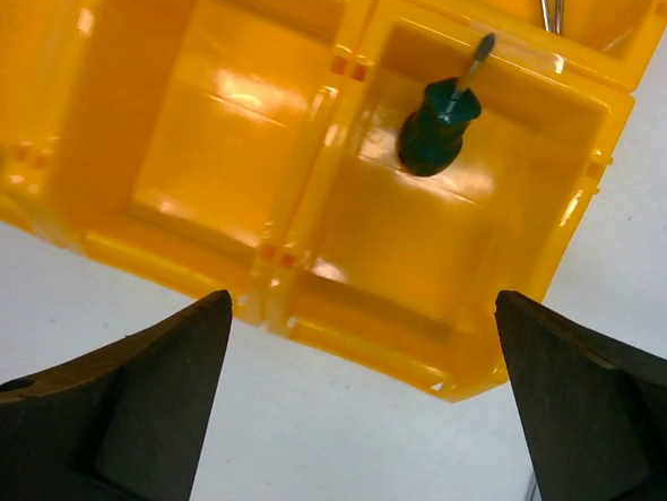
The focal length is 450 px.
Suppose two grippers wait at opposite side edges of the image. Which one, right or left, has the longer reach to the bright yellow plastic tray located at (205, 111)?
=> right
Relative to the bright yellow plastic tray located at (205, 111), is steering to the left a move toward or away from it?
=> toward
